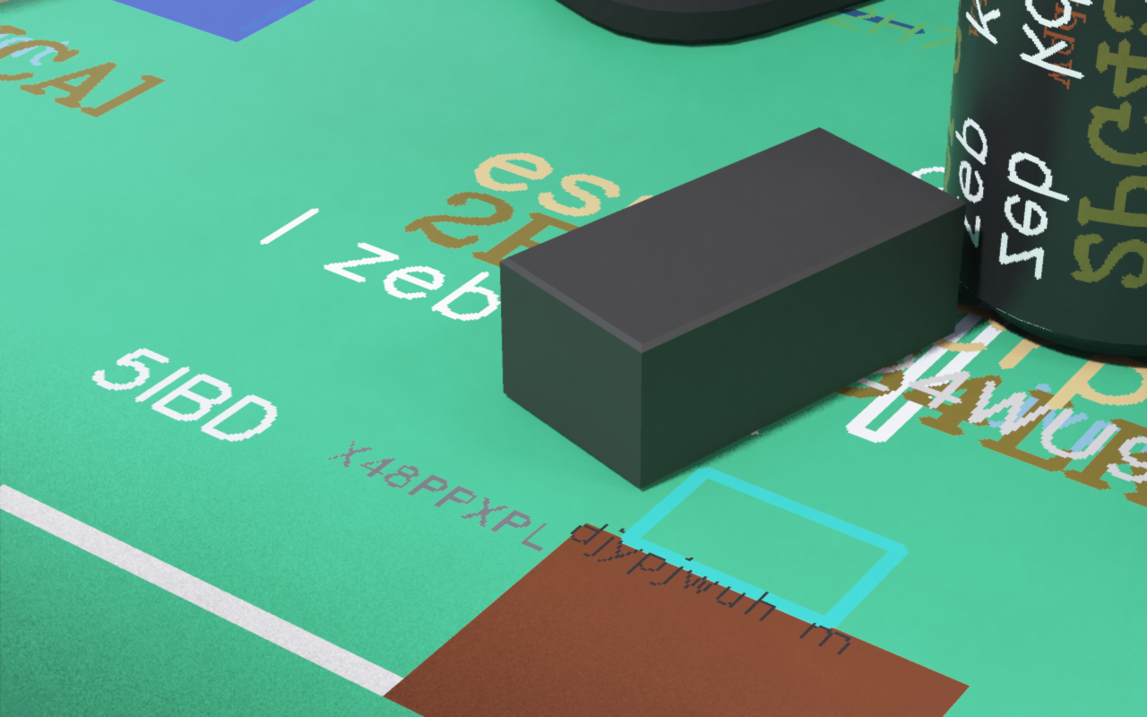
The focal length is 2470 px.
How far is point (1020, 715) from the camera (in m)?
0.326
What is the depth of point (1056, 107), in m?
0.373
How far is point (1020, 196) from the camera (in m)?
0.385
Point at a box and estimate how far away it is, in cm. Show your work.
Pixel: (728, 302)
Opposite edges: (511, 398), (965, 208)
Size in the image = sqrt((965 - 511)**2 + (398 - 208)**2) = 492 px
True size ~ 7.7 cm
Distance = focal length * true size / size in the image = 2470 * 7.7 / 492 = 38.7 cm
